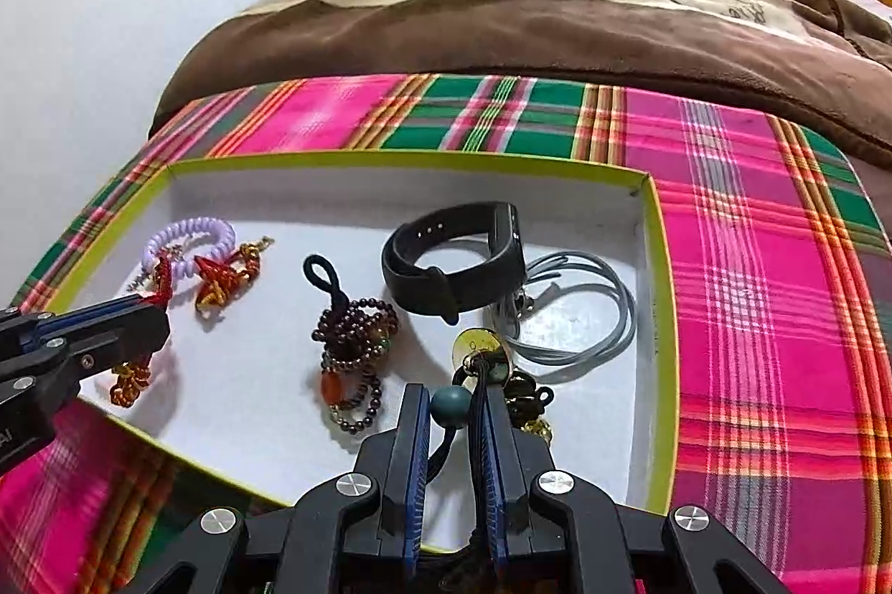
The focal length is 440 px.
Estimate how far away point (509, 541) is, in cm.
6.8
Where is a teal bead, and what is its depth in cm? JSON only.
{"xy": [450, 403], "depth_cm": 11.8}
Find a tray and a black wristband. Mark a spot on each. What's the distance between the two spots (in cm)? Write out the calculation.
Tray: at (230, 403), depth ≈ 15.5 cm
Black wristband: at (430, 290), depth ≈ 14.2 cm
Offset across the image ≈ 9.1 cm
Depth offset = 15.5 - 14.2 = 1.3 cm
Total distance = √(offset across the image² + depth offset²) = √(9.1² + 1.3²) = 9.2 cm
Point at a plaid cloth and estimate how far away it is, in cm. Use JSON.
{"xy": [812, 442], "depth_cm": 11.3}
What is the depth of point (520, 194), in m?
0.188
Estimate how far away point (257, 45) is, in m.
0.644
